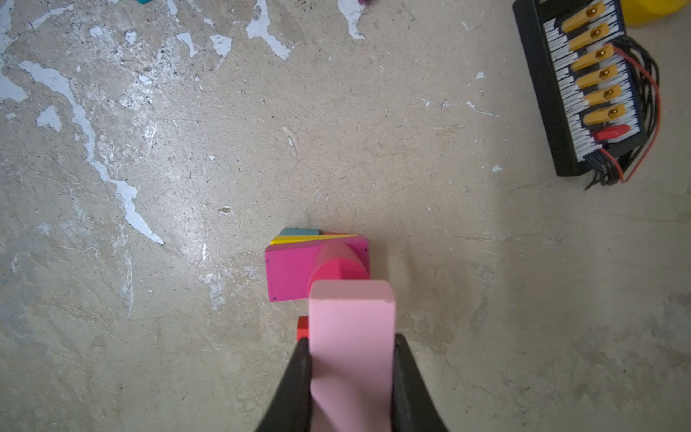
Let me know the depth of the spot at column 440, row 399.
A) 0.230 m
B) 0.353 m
A
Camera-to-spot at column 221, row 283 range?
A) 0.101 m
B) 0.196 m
B
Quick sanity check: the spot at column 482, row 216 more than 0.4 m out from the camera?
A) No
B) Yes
A
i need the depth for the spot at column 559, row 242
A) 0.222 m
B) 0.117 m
A
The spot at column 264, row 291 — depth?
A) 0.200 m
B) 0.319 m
A
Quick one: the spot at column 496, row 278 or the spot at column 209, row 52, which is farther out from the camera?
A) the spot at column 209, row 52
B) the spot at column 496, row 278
B
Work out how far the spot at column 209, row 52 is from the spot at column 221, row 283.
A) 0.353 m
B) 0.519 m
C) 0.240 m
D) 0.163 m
D
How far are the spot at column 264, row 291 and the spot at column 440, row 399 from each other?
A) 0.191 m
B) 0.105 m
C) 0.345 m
A
